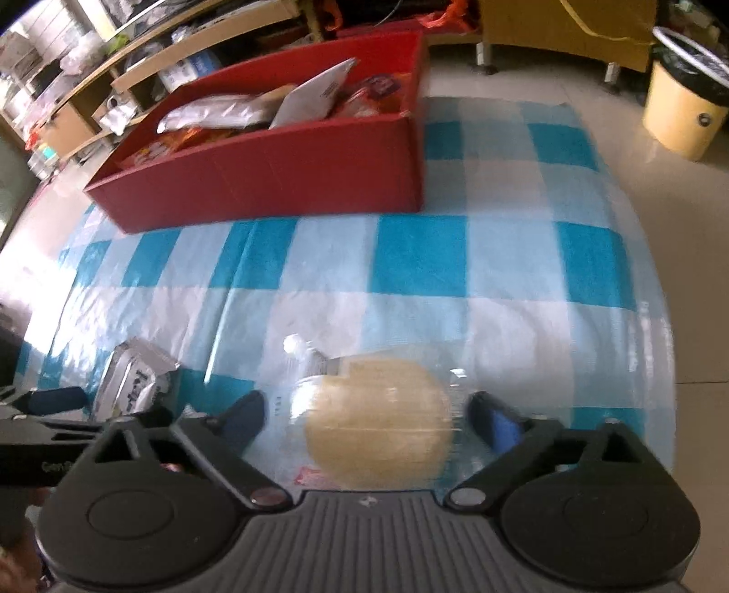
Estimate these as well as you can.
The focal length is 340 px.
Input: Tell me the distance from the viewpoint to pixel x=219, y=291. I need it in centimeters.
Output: 20.6 cm
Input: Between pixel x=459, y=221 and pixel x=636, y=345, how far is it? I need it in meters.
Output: 0.128 m
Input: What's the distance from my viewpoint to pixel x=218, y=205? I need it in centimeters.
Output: 21.5 cm
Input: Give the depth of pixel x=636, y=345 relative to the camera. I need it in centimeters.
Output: 14.4 cm
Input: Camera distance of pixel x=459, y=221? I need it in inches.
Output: 7.6 in
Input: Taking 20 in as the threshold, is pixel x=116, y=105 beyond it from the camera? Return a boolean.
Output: true
